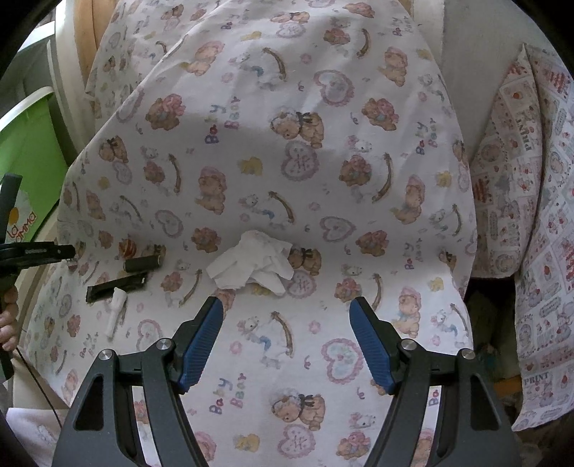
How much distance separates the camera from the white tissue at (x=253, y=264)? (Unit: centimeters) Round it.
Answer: 19 cm
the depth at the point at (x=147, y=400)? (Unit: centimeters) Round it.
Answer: 4 cm
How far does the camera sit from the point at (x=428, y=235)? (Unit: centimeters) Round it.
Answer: 18 cm
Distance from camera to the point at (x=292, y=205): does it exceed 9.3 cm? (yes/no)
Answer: Yes
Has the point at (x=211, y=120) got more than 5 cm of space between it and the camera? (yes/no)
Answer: Yes
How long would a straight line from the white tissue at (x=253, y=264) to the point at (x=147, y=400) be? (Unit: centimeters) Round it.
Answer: 15 cm
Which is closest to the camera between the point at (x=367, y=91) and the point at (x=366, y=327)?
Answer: The point at (x=366, y=327)
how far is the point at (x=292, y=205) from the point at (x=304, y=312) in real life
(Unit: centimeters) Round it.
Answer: 9 cm
